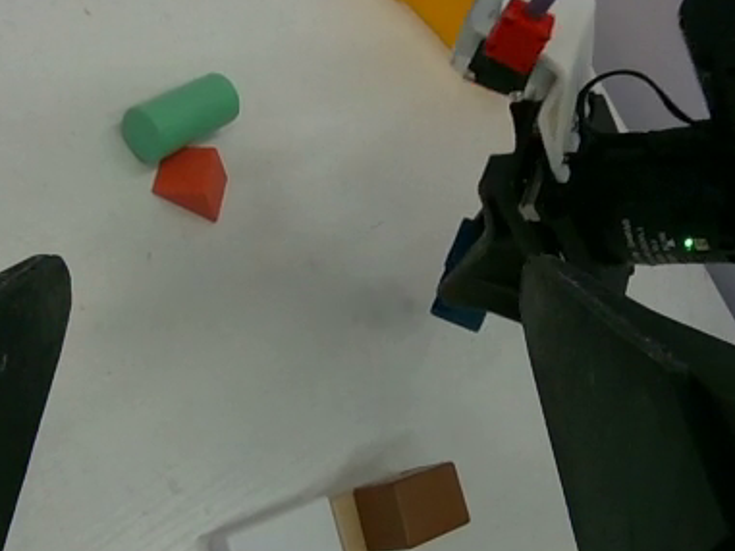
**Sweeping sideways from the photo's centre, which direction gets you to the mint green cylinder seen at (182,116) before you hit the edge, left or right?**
left

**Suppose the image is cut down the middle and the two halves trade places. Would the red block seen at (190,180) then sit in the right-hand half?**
yes

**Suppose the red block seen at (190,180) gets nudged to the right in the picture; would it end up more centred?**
yes

